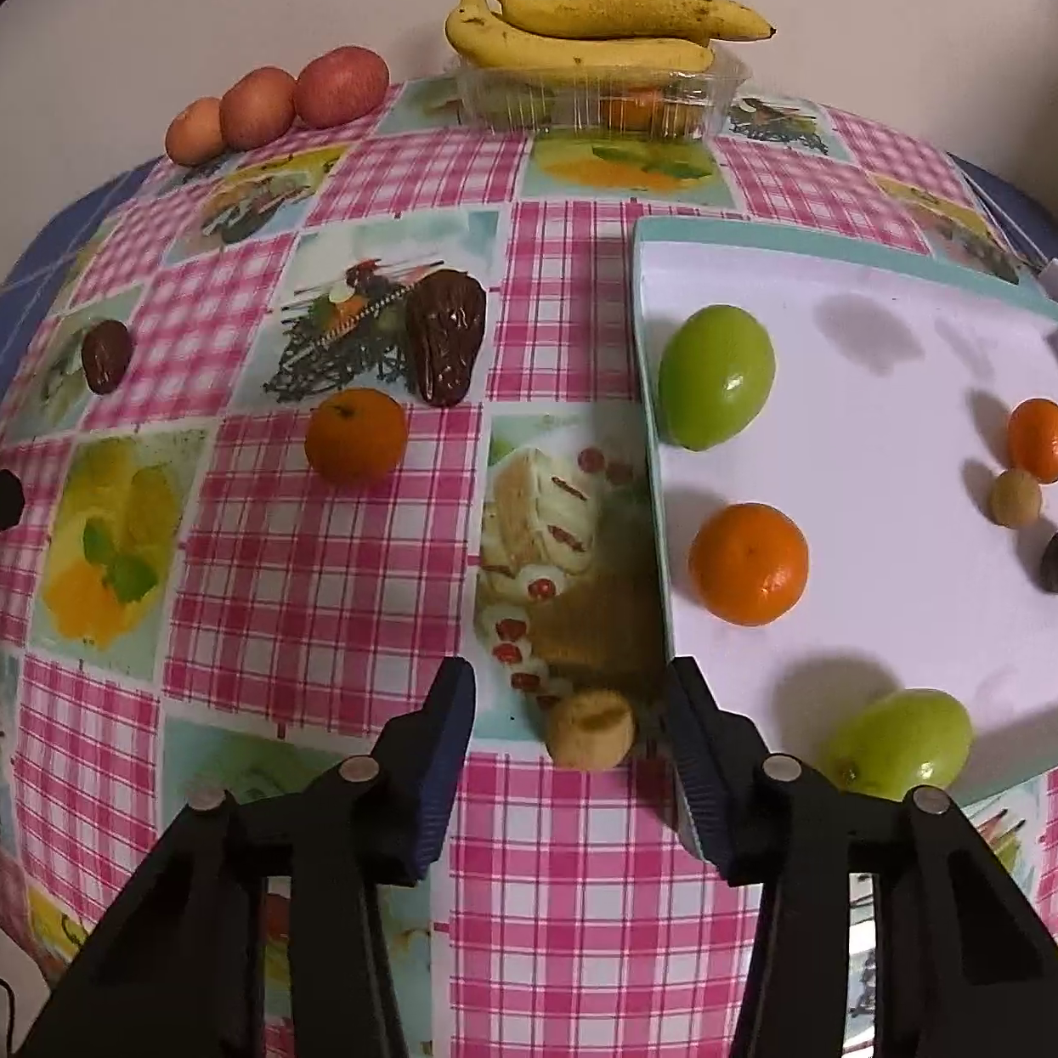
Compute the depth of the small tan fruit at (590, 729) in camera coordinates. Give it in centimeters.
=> It's 13.3cm away.
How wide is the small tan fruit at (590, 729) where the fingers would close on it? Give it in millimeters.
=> 25mm
